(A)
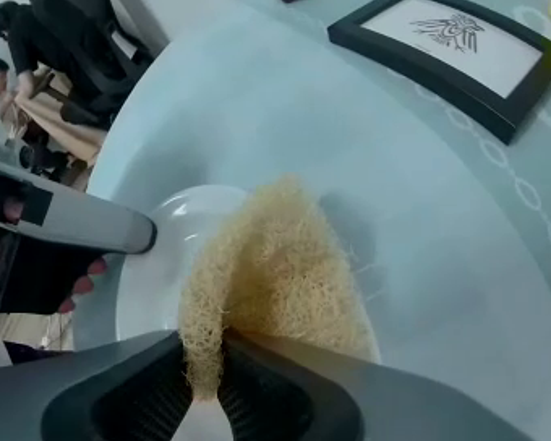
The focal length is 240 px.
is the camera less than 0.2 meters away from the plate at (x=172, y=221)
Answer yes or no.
Yes.

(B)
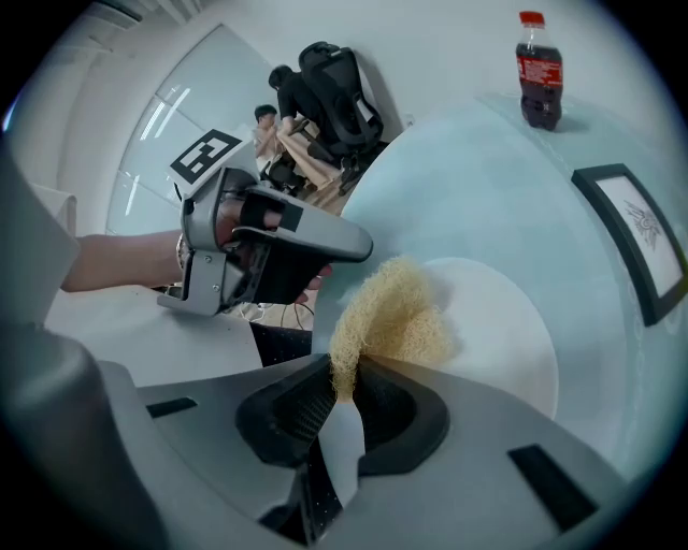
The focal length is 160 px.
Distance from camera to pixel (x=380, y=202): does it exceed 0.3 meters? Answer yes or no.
No.

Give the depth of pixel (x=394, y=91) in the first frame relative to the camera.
Roughly 0.149 meters.

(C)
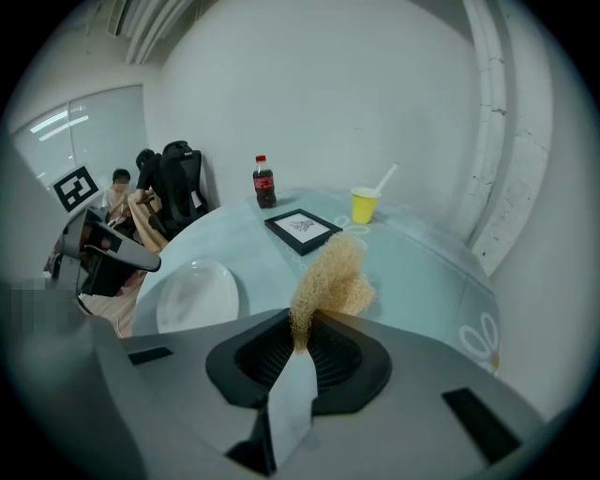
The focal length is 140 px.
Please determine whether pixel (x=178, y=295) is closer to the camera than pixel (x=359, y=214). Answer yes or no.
Yes.

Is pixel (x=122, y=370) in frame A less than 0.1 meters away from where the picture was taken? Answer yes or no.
Yes.

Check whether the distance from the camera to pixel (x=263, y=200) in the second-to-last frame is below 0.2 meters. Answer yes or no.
Yes.

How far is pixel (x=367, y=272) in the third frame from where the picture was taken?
Roughly 0.214 meters.

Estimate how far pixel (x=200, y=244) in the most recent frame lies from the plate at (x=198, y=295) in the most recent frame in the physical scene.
Roughly 0.162 meters.

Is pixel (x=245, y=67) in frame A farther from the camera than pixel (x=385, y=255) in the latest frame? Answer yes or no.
No.

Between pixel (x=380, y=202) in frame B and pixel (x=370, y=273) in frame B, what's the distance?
Roughly 0.094 meters.

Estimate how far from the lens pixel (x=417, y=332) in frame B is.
Roughly 0.114 meters.

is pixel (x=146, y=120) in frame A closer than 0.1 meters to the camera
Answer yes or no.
No.

